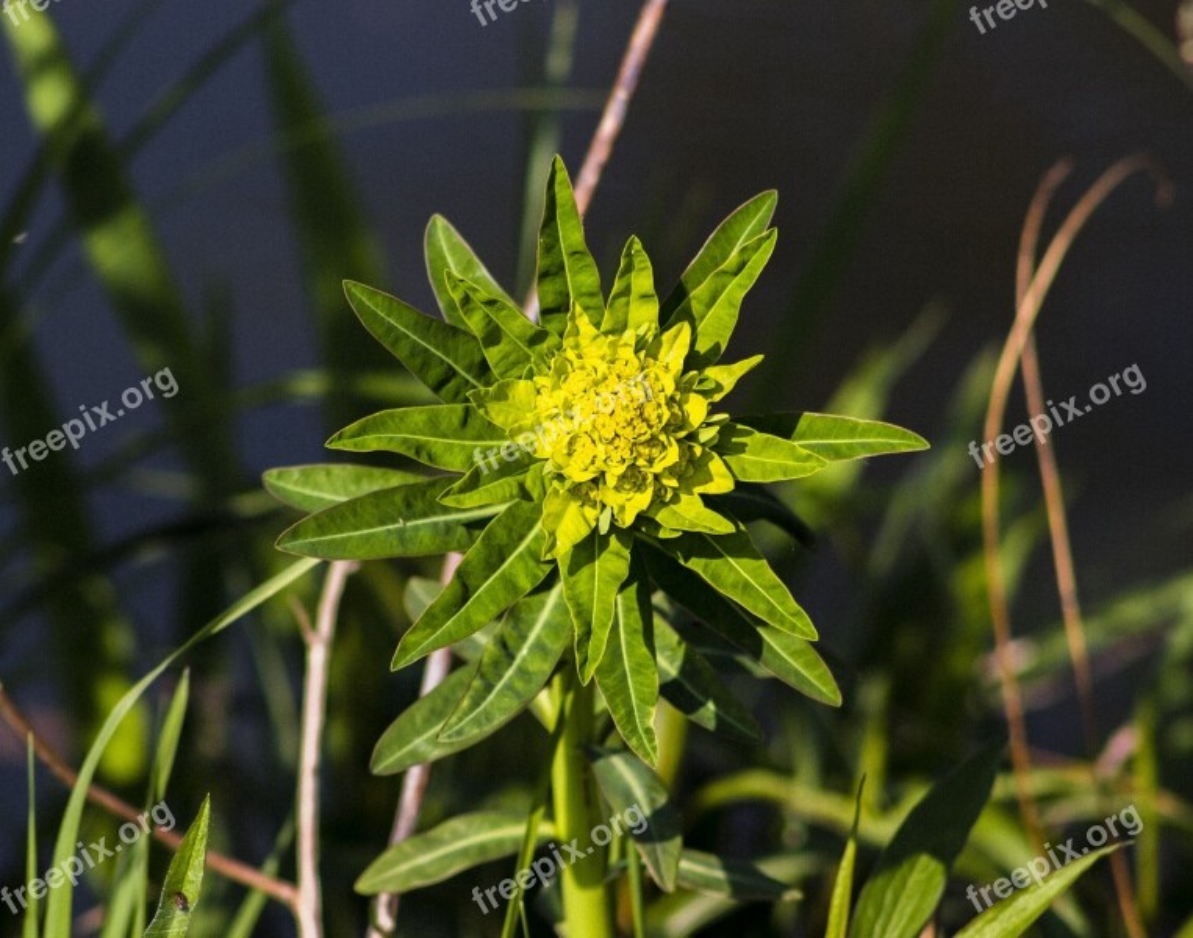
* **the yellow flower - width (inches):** 1.7
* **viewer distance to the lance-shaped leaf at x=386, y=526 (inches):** 14.9
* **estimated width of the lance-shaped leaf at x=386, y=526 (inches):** 0.5
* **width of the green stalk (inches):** 0.4
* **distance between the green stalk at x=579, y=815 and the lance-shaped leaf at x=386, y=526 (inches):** 3.6
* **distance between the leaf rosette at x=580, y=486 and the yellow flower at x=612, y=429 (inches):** 0.7
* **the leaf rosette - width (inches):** 5.1
